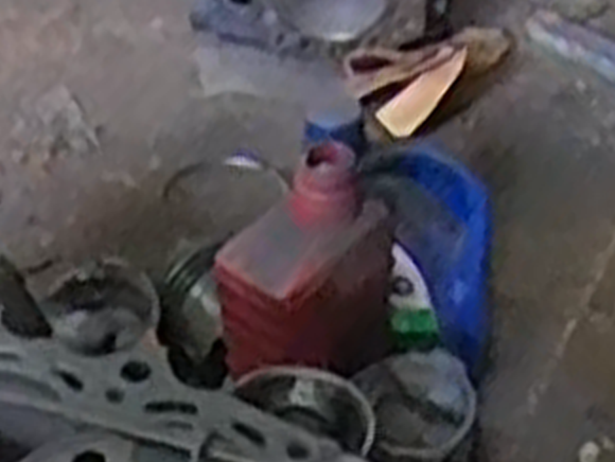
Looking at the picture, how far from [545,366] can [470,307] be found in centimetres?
10.6

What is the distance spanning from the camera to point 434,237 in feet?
3.36

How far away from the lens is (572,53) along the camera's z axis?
55.42 inches

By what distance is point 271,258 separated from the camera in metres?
0.93

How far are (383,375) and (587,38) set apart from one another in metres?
0.55

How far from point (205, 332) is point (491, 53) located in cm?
48.2

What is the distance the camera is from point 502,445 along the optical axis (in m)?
1.03

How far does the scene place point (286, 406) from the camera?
0.88 metres

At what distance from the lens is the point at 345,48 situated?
53.74 inches

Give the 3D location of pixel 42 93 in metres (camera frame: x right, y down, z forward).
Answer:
(-0.234, -0.121, 1.389)

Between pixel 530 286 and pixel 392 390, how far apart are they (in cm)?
21.2

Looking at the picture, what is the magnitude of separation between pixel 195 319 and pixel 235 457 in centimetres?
38.5

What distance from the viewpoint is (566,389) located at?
1.09 m

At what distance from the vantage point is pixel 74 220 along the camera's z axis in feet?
4.08

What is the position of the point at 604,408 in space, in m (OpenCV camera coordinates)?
(0.216, 0.128, 1.081)

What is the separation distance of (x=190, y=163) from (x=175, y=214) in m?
0.10

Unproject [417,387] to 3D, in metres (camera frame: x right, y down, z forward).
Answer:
(0.073, 0.104, 0.999)

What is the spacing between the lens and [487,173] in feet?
4.12
